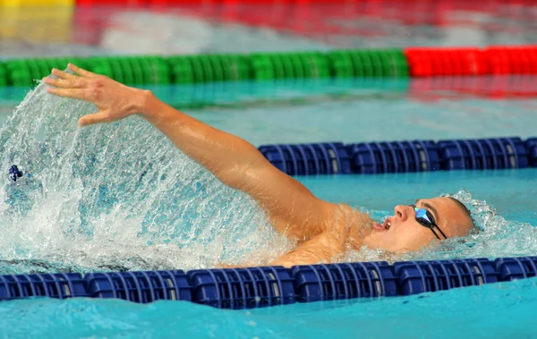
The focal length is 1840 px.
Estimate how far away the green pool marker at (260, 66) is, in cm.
1535.9
